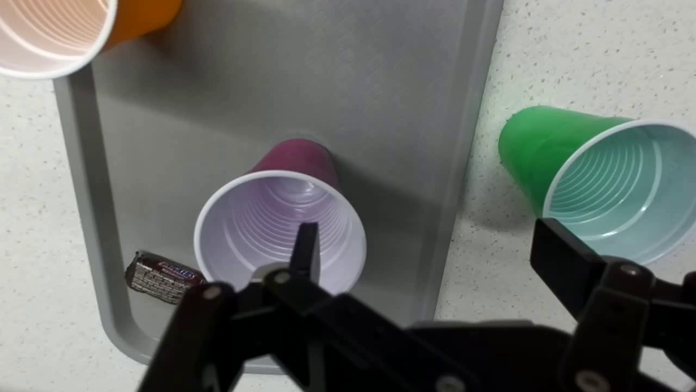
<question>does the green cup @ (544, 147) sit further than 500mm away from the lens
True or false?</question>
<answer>False</answer>
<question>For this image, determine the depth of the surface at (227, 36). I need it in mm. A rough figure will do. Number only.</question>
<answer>283</answer>
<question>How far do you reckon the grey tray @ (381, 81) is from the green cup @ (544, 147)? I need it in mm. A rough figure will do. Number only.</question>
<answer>124</answer>
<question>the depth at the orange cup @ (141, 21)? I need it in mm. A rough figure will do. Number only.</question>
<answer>213</answer>
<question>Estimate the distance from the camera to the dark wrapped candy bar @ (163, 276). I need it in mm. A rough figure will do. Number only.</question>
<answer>333</answer>
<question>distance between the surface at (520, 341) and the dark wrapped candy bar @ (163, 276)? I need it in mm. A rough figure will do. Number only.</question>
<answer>317</answer>
